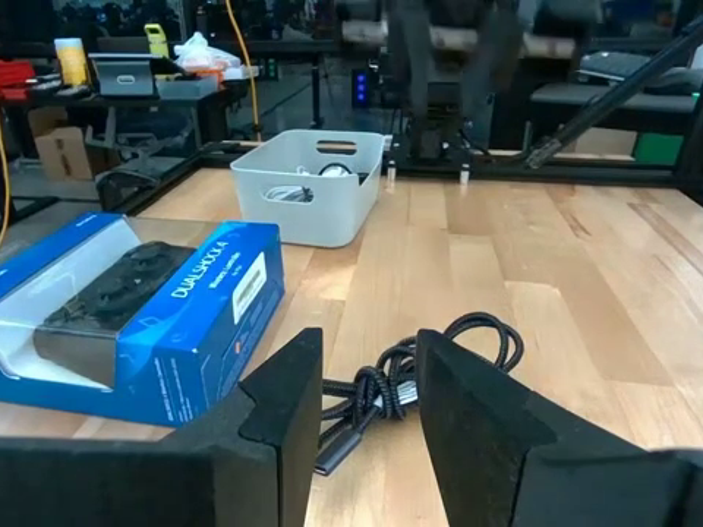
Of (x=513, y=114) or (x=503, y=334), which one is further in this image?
(x=513, y=114)

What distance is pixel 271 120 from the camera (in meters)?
3.384

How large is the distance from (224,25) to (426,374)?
3.294 m

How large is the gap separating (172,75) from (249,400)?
2.150 metres

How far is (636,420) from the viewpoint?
0.314 metres

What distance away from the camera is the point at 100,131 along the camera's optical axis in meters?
2.828

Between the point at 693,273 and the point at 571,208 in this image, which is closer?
the point at 693,273

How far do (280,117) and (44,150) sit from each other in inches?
62.69

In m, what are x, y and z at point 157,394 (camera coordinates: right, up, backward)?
(-0.118, -0.080, -0.281)

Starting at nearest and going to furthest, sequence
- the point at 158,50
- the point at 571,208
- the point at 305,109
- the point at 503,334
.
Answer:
1. the point at 503,334
2. the point at 571,208
3. the point at 158,50
4. the point at 305,109

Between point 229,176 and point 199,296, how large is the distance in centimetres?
46.3

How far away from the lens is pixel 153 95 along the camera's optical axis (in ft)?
5.966

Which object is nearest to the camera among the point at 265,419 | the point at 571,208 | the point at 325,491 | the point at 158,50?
the point at 265,419

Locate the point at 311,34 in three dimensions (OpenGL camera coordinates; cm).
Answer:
(-28.5, 159.1, -328.4)

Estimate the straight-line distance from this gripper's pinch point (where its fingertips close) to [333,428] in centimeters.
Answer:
19.8

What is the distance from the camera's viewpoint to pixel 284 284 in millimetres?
455

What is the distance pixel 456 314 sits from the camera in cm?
41.8

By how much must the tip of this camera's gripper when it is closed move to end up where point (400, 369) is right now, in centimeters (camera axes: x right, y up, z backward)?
(2.8, -5.0, -20.4)

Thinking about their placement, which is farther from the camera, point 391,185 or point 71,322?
point 391,185

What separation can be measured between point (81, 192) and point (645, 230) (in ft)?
10.315

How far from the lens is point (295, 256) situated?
0.505m

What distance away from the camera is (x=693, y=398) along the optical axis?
333 millimetres

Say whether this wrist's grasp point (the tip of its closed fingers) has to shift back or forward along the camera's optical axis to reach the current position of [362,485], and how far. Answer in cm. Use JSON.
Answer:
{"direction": "forward", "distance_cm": 15.6}

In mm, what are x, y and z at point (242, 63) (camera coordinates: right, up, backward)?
(-542, 987, -2318)

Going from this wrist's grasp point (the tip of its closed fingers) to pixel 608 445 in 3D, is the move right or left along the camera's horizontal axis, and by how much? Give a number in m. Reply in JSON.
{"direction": "right", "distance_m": 0.027}

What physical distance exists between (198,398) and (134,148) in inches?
112.91

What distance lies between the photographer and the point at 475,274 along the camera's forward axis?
18.91 inches
